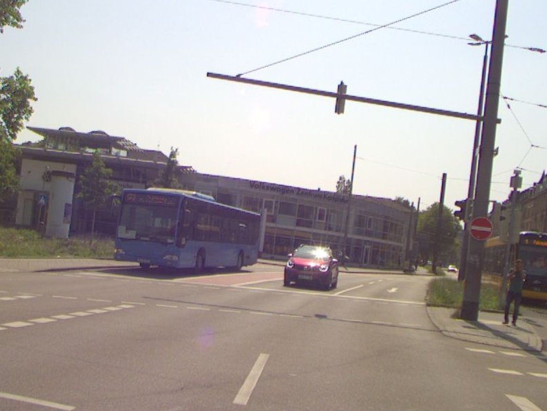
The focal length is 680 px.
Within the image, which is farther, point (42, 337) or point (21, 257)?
point (21, 257)

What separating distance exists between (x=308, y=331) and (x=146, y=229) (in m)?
15.4

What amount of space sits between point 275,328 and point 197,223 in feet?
44.2

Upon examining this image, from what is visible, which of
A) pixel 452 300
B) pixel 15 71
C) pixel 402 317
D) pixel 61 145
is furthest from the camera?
pixel 61 145

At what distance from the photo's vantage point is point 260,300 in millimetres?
17777

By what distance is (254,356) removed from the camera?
857 centimetres

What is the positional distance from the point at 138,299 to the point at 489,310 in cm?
1340

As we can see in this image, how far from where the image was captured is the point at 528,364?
37.8ft

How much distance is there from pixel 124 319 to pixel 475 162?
3363 centimetres

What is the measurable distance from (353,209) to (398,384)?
6826cm

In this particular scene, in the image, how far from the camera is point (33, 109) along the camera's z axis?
4175 cm

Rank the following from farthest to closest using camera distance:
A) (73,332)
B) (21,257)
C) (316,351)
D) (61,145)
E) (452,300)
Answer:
(61,145), (452,300), (21,257), (316,351), (73,332)

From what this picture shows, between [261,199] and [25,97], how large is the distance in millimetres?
34316

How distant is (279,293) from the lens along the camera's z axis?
20867 millimetres

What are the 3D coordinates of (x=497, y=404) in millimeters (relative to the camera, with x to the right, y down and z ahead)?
(2488, 2158, 7794)

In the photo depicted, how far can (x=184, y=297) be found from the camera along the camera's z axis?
16136mm

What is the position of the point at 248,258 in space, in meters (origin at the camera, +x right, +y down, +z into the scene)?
(-1.29, 2.47, 33.06)

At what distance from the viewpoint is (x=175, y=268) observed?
91.1 ft

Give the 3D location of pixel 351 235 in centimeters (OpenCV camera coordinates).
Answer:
(831, 320, 7556)

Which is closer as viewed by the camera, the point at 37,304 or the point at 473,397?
the point at 473,397

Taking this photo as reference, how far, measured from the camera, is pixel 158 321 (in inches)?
432

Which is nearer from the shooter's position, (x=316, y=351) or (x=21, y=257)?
(x=316, y=351)

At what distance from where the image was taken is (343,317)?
15478 millimetres
